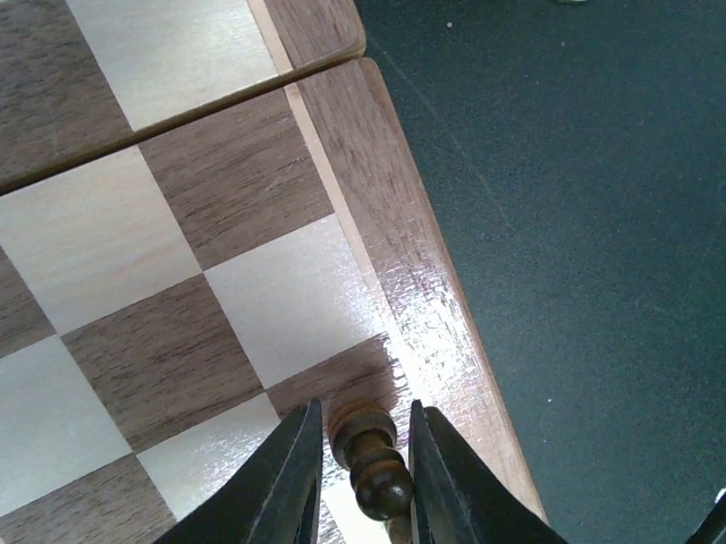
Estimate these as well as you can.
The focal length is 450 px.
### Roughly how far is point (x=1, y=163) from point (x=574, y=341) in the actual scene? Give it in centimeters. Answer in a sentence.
The actual distance between point (x=1, y=163) and point (x=574, y=341) is close to 15.8 cm.

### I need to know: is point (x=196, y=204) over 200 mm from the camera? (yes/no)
No

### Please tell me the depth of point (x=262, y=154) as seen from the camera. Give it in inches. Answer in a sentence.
Point (x=262, y=154) lies at roughly 3.6 in from the camera.

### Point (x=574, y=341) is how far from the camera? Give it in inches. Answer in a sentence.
The distance between the lens and point (x=574, y=341) is 5.8 in.

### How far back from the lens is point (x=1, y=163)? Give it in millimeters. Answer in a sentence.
Seen from the camera, point (x=1, y=163) lies at a depth of 82 mm.

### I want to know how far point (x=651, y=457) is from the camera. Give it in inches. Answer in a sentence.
Point (x=651, y=457) appears at a camera distance of 6.4 in.

